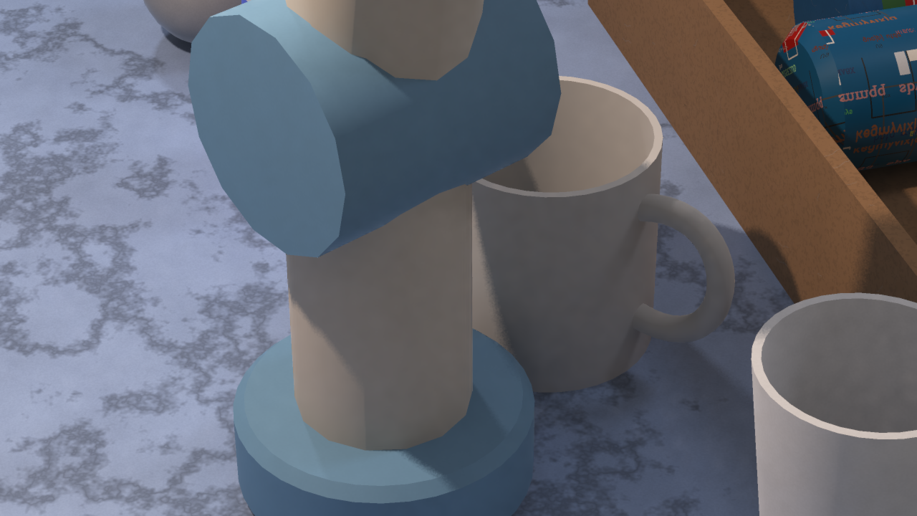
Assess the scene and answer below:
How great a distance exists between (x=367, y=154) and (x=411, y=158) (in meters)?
0.017

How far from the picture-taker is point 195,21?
3.286 feet

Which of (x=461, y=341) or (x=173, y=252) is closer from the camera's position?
(x=461, y=341)

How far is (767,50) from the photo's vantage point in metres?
1.024

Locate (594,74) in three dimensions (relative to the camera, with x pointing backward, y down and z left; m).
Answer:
(-1.013, -0.082, -0.061)

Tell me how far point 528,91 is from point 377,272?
7.4 cm

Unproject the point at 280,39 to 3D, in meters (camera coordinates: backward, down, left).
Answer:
(-0.653, -0.063, 0.051)

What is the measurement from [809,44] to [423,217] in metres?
0.269

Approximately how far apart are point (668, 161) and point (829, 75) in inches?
3.42

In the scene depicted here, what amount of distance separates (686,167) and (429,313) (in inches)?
10.14

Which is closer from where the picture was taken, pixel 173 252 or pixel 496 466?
pixel 496 466

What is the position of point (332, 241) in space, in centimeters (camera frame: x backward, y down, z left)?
(-67.3, -0.5, 3.8)

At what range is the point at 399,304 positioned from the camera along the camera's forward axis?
28.16 inches

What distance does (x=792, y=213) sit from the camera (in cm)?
85.9

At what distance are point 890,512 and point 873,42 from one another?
0.283 m

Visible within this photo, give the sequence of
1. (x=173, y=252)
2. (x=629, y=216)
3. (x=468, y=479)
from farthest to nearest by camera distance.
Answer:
(x=173, y=252)
(x=629, y=216)
(x=468, y=479)

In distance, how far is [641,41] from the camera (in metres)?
0.999

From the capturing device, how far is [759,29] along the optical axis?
104.0 cm

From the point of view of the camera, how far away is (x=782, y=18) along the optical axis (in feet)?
3.438

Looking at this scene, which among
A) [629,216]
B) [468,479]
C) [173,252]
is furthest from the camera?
[173,252]

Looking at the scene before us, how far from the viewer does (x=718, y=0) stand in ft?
3.001

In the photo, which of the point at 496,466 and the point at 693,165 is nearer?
the point at 496,466

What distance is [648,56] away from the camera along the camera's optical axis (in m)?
0.992
